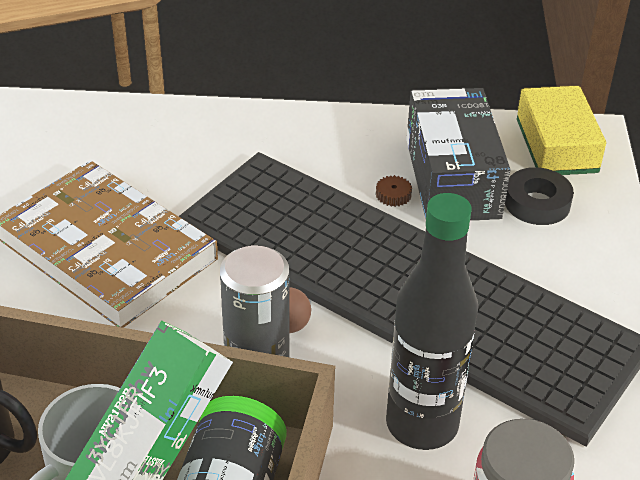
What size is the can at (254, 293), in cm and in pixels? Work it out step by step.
Actual size: about 8.2 cm
Opposite edges: (254, 246), (254, 350)
Size in pixels = 350 - 246 = 104 px
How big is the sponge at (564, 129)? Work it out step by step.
Actual size: about 8.2 cm
Opposite edges: (522, 132), (599, 128)
Size in pixels = sqrt((599 - 522)^2 + (132 - 128)^2) = 77 px
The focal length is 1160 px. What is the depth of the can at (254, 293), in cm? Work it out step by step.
Distance from the camera = focal length * actual size / size in pixels = 1160 * 8.2 / 104 = 91.5 cm
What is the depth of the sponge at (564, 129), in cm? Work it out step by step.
Distance from the camera = focal length * actual size / size in pixels = 1160 * 8.2 / 77 = 123.5 cm
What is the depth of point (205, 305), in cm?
103.7
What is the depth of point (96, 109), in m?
1.248
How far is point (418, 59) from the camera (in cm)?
279.0
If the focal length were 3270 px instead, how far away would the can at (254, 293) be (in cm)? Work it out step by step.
Distance from the camera = focal length * actual size / size in pixels = 3270 * 8.2 / 104 = 257.8 cm
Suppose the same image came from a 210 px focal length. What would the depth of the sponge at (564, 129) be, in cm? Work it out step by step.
Distance from the camera = focal length * actual size / size in pixels = 210 * 8.2 / 77 = 22.4 cm
